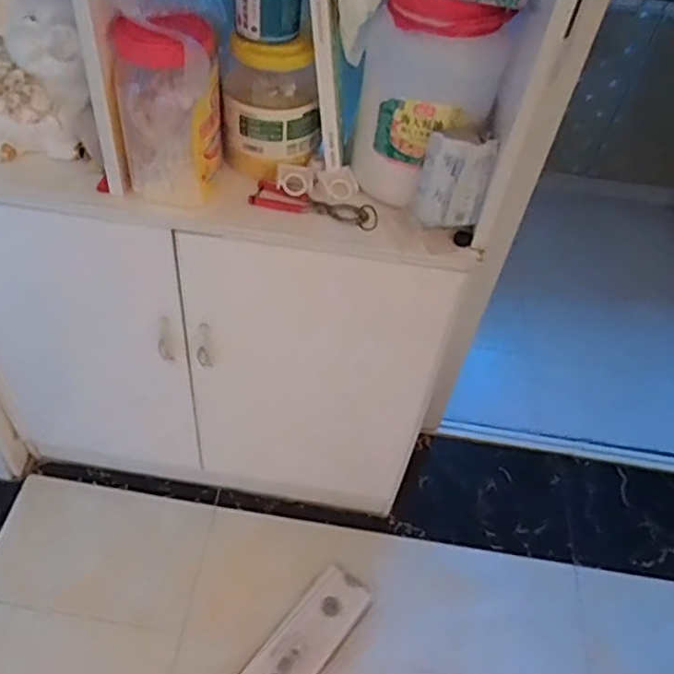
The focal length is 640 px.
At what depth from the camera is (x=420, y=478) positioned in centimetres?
149.9

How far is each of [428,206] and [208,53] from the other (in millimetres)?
328

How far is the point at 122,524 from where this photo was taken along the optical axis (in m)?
1.300

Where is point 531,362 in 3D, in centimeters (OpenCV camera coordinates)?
(54.4, 7.1, 181.7)

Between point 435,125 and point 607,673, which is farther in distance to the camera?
point 607,673

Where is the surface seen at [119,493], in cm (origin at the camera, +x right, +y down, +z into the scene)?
(-46.0, 33.1, 133.1)

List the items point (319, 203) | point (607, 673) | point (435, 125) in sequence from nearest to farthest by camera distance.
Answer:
point (435, 125) < point (319, 203) < point (607, 673)

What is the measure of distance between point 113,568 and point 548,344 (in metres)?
1.256

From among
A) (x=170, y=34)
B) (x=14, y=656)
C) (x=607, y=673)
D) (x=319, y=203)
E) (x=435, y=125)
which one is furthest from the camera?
(x=607, y=673)

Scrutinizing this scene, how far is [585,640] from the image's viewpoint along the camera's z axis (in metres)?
1.310

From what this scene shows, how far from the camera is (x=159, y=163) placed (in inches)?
31.33

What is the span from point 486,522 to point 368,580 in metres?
0.320

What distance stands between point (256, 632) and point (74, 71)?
1.078 metres

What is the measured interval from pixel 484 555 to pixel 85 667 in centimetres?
82.7

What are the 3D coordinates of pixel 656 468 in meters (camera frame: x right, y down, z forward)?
(0.766, 0.315, 1.575)

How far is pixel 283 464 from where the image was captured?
51.65 inches

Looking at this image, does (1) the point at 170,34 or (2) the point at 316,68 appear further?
(2) the point at 316,68

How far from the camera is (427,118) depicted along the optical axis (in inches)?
30.25

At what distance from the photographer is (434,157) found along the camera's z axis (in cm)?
77.6

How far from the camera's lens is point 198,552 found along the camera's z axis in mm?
1312

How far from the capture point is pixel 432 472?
1521 mm

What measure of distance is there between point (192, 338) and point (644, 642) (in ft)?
3.558
